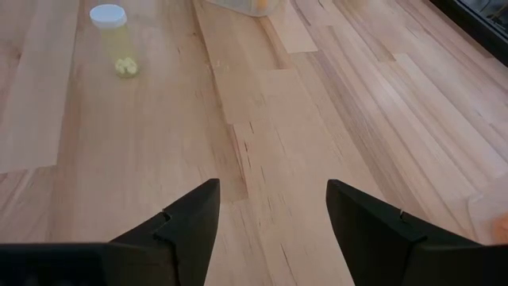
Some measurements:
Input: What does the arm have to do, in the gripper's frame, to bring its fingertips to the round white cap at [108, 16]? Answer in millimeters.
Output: The TCP reaches the round white cap at [108, 16] after a tool-frame translation of 130 millimeters to the left, 81 millimeters up and 140 millimeters forward.
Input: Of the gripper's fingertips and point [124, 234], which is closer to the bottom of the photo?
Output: Point [124, 234] is nearer the bottom of the photo than the gripper's fingertips.
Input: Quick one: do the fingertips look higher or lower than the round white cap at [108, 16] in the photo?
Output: In the photo, the fingertips appear lower than the round white cap at [108, 16].
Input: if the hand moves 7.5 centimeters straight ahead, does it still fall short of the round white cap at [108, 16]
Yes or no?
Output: Yes.
